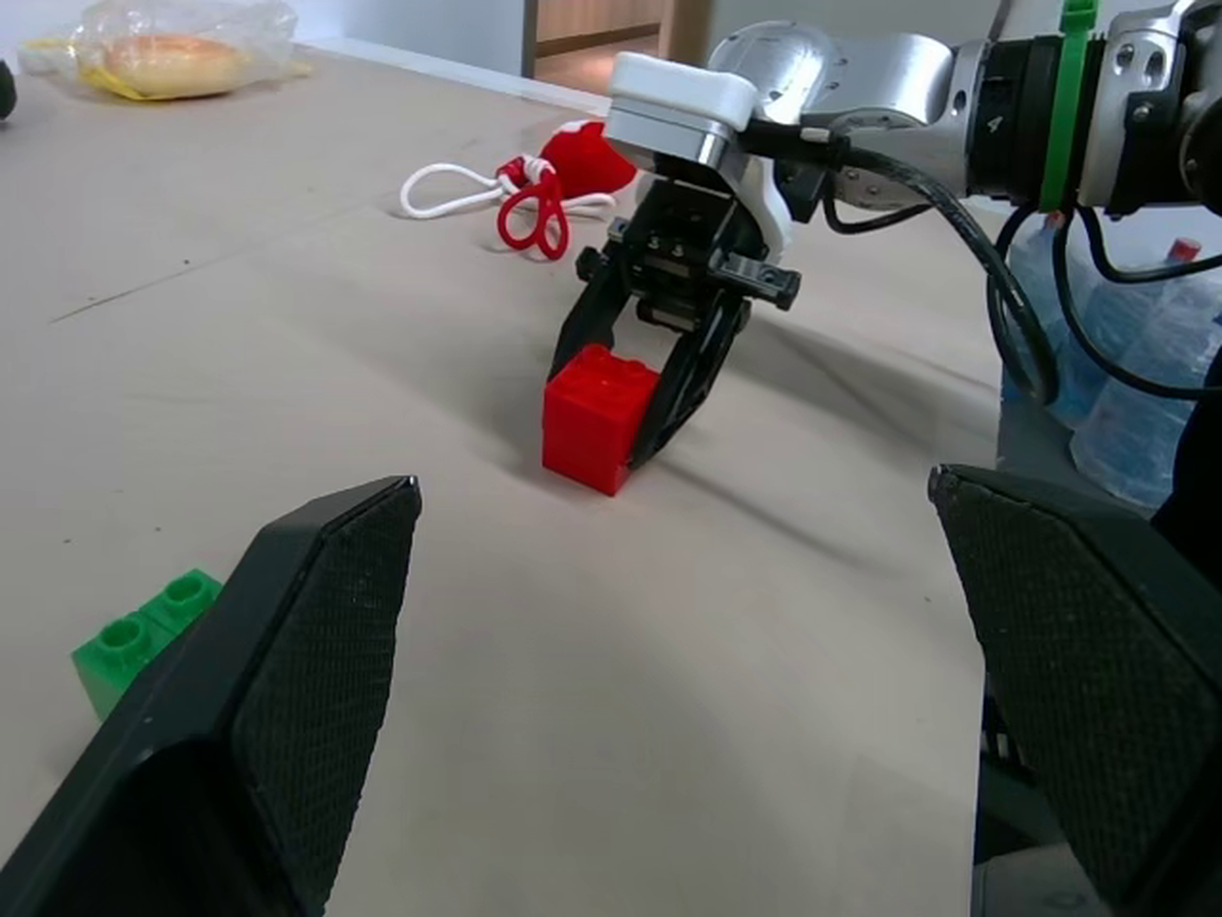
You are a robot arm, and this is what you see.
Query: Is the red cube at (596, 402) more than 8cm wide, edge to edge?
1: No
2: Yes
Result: 1: No
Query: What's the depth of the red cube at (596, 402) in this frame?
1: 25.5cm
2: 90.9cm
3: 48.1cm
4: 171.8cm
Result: 1: 25.5cm
